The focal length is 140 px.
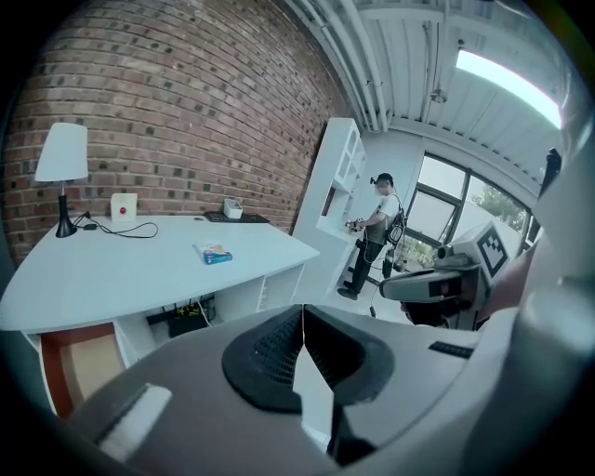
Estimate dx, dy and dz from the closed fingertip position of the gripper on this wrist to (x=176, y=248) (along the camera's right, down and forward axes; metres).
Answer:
(-0.424, -0.012, 0.271)

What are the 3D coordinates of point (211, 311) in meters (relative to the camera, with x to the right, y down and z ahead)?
(-0.689, 0.589, 0.908)

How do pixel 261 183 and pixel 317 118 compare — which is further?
pixel 317 118

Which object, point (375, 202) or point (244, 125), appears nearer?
point (244, 125)

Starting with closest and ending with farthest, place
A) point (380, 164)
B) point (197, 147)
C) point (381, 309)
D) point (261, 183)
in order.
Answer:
point (197, 147)
point (261, 183)
point (381, 309)
point (380, 164)

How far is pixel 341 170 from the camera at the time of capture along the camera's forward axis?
1334 mm

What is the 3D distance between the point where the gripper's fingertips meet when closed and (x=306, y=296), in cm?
154.2

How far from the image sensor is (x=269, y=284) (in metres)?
0.99

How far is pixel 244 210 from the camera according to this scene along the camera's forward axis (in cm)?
100.8

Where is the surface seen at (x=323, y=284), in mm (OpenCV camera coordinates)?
(238, 506, 1404)

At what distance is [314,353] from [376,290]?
2427 millimetres

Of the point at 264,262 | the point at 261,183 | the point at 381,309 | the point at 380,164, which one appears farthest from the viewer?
the point at 380,164

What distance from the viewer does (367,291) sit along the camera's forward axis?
194.0 cm

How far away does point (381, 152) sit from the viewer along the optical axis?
6.358 ft

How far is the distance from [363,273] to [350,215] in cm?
107.5

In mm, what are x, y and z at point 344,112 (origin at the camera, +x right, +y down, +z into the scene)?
(582, -1628, 1446)

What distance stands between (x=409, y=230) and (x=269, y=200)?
2.38 m

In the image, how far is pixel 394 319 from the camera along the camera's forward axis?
1.45m

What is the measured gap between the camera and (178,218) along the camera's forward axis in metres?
0.59

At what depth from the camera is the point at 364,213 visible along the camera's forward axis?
2.17m

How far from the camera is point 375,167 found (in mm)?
2026

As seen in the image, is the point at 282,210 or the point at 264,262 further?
the point at 282,210

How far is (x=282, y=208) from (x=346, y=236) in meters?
0.71

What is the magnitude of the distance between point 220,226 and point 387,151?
2.61m

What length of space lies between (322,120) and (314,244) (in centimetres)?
132.3

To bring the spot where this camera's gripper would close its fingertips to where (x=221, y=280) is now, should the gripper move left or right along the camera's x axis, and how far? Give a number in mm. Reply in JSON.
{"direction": "left", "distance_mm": 221}

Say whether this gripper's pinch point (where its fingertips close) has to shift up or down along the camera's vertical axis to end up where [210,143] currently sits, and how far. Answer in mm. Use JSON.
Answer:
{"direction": "up", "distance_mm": 568}
